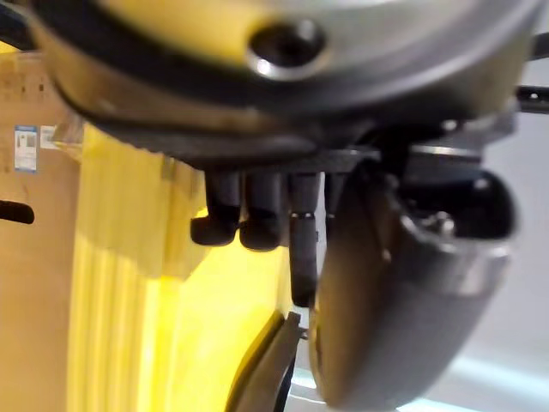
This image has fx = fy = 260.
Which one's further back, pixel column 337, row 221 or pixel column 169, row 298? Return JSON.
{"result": "pixel column 169, row 298"}
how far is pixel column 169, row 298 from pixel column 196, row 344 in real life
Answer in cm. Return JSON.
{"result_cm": 6.2}
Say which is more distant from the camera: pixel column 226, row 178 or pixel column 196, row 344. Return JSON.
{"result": "pixel column 196, row 344"}
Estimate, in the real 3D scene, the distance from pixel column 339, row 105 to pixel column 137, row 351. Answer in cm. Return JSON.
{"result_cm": 14.9}
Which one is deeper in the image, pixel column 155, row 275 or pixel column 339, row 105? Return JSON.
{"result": "pixel column 155, row 275"}
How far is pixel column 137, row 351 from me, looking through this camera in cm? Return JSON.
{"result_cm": 13.2}
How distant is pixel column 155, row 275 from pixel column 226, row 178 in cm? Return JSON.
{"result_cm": 6.0}
